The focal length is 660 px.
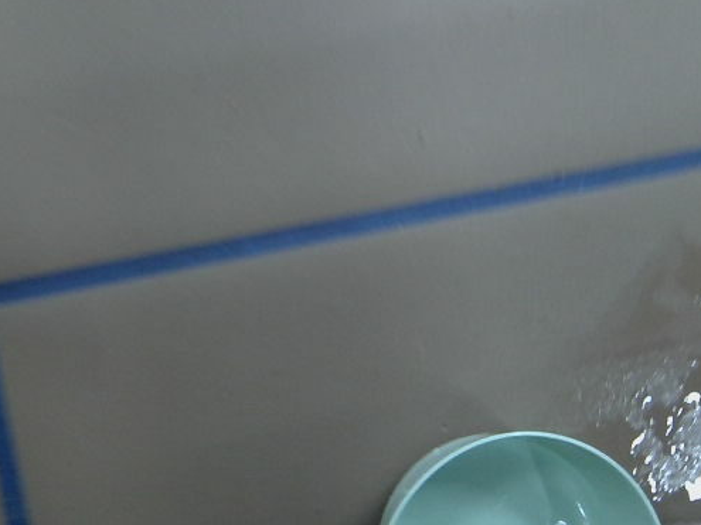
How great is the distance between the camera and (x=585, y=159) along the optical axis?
12.28 inches

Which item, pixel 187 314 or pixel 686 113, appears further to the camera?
pixel 686 113

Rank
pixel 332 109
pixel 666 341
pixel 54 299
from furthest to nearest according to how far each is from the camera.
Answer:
pixel 666 341, pixel 332 109, pixel 54 299

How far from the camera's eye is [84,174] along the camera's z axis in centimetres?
27.4

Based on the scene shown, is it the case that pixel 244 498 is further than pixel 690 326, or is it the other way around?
pixel 690 326

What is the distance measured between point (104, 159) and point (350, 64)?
11.6cm

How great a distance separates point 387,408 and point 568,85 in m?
0.17

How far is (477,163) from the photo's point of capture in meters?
0.30

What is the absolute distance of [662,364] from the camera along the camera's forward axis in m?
0.32

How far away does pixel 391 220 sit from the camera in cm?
29.6

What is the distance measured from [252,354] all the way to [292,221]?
6.1 centimetres

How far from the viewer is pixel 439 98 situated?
30.1 centimetres

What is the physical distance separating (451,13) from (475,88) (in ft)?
0.12

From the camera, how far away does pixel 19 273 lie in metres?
0.27

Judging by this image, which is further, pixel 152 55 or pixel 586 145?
pixel 586 145

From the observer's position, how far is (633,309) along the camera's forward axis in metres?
0.31

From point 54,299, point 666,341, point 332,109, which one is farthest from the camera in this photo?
point 666,341

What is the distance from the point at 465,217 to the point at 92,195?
0.537 ft

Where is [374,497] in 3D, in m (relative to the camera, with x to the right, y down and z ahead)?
(0.010, 0.103, 0.291)

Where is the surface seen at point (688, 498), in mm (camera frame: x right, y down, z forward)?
(157, 110, 316)

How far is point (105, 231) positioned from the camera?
0.902 ft

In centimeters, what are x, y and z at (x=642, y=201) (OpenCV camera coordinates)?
(13.6, -2.9, 31.6)

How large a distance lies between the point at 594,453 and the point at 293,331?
0.443ft
